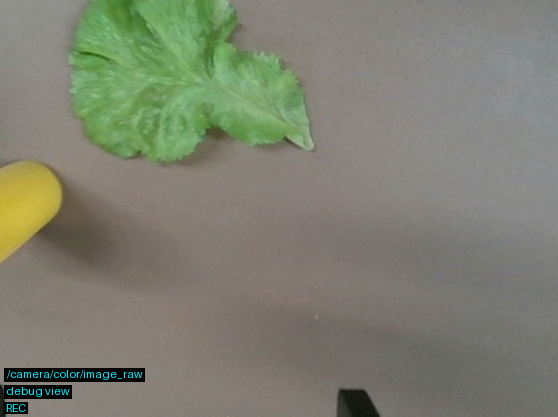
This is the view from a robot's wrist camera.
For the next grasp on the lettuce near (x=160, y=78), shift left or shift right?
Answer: left
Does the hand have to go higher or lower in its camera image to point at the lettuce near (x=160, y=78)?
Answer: up
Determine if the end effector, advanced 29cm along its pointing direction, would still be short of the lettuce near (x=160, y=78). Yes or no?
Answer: no
